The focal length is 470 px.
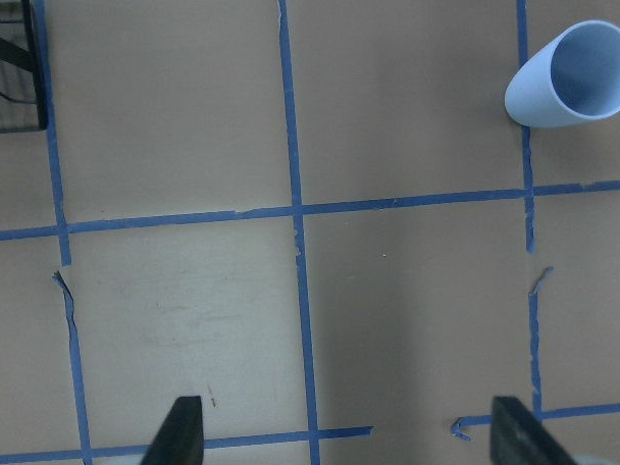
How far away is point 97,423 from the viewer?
49.4 centimetres

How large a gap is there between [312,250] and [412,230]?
106mm

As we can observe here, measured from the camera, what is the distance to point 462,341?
1.637ft

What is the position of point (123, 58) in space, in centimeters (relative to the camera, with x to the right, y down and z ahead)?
(-18.6, -17.4, 47.4)

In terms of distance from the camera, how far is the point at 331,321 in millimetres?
495

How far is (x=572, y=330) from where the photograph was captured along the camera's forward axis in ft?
1.65

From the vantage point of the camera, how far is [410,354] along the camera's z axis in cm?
49.8

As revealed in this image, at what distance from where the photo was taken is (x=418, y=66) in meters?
0.48

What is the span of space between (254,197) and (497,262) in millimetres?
262

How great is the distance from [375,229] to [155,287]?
23.5 cm

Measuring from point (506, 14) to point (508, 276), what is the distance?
26.8 centimetres

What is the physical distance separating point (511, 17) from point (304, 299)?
0.36 meters

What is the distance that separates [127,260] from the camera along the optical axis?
0.48 m

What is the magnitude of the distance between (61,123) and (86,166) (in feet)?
0.16

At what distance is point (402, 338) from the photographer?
1.631 ft

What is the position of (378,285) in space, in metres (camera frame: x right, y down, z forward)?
(0.072, 0.055, 0.494)

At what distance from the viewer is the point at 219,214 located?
0.48m

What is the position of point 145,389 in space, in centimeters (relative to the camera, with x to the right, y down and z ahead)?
(-17.3, 16.4, 49.3)
